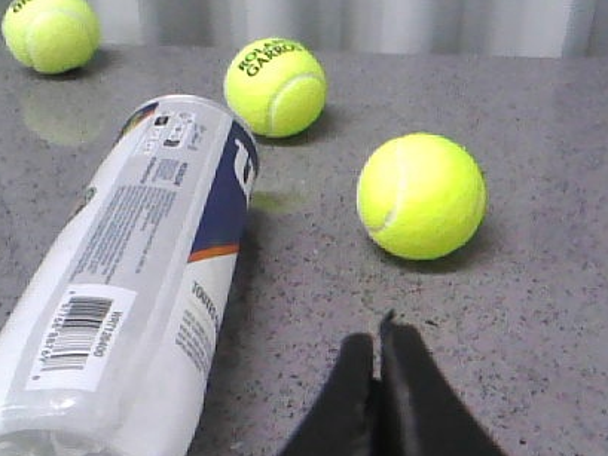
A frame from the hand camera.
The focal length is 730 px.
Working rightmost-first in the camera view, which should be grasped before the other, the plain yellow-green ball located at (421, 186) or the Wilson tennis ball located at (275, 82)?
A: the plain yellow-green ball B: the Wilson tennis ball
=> A: the plain yellow-green ball
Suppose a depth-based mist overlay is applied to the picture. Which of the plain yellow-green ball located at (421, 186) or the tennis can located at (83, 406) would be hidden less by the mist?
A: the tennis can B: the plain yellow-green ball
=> A: the tennis can
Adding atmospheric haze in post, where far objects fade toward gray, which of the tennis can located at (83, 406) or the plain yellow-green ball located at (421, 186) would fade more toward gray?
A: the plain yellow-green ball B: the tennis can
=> A: the plain yellow-green ball
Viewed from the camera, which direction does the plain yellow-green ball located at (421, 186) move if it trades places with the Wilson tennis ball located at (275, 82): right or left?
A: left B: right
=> A: left
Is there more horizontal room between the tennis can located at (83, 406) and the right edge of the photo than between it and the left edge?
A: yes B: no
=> A: yes
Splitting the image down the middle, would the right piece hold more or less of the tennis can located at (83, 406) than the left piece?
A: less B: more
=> A: less
